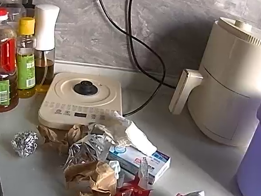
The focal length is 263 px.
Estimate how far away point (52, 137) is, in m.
0.45
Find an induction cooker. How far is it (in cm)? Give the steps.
Location: (81, 98)
Endpoints: (42, 100), (121, 100)
Apparent span = 121 − 42 = 79 px
True span ≈ 17.8 cm
Depth = focal length × true span ÷ apparent span = 263 × 17.8 ÷ 79 = 59.3 cm
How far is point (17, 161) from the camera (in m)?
0.43
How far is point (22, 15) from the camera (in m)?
0.51
